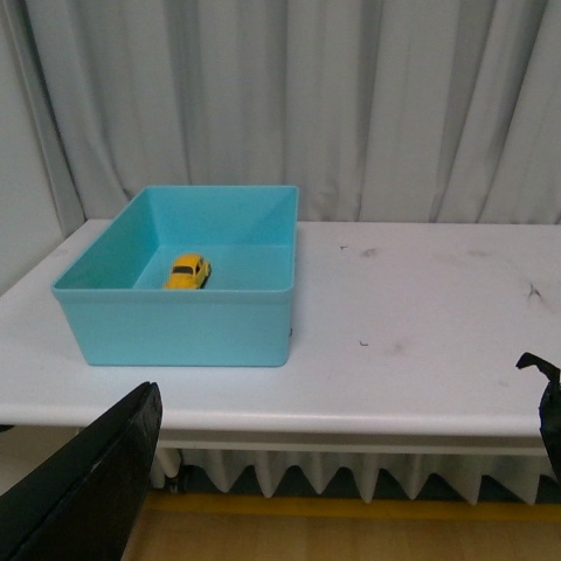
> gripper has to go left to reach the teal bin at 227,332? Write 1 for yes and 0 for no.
1
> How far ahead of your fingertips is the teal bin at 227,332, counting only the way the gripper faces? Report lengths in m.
0.307
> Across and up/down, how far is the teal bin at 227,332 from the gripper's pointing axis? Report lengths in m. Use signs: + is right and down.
-0.080, 0.205
